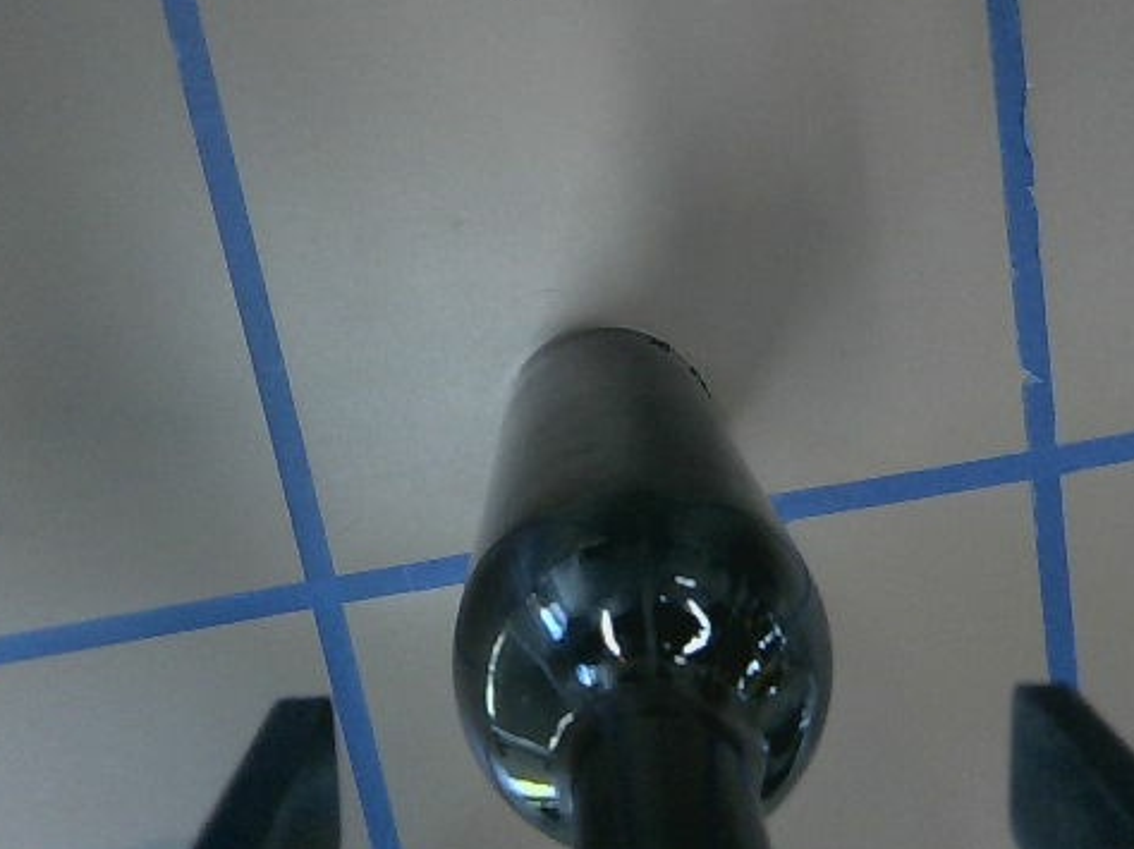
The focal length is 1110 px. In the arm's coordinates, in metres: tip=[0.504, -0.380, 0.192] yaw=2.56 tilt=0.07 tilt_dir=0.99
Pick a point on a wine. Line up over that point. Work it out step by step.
Wine: pixel (639, 520)
Going straight down, the gripper lands at: (655, 624)
Offset right in the picture ≈ -0.002 m
Offset up in the picture ≈ 0.012 m
Picture right, in the arm's axes = (cos(yaw), sin(yaw)) = (cos(2.56), sin(2.56)) = (-0.836, 0.549)
Picture up, in the arm's axes = (-sin(yaw), cos(yaw)) = (-0.549, -0.836)
Move = offset right * picture right + offset up * picture up = -0.002 * (-0.836, 0.549) + 0.012 * (-0.549, -0.836) = (-0.005, -0.011) m
Goal = tip + move = (0.504, -0.380) + (-0.005, -0.011) = (0.499, -0.391) m
Distance to move = sqrt((-0.005)^2 + (-0.011)^2) = 0.012 m
Lined up before moving (within 0.02 m)? 0.012 < 0.02, so yes
